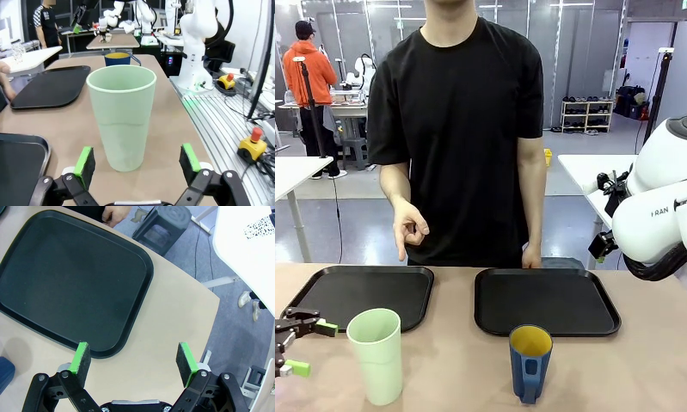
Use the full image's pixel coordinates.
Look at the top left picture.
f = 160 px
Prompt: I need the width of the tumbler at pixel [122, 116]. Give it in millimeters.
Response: ~72 millimeters.

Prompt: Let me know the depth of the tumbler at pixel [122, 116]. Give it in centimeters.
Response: ~17.7 centimeters.

